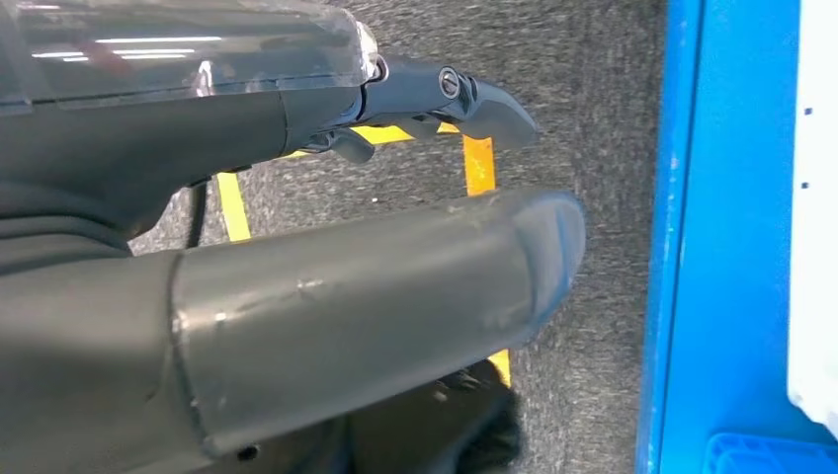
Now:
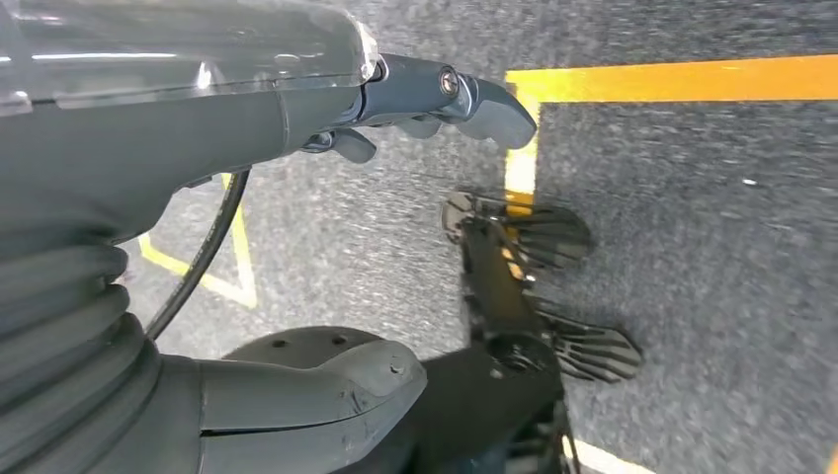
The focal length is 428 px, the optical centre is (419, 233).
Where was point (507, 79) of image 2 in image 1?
hidden
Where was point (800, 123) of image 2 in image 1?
[542, 119]
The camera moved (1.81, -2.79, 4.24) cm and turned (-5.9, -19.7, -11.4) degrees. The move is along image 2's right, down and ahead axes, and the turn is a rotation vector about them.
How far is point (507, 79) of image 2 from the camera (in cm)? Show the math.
Same point in image 1: hidden, so can't triangulate
Depth by eye ≈ 25.5 cm
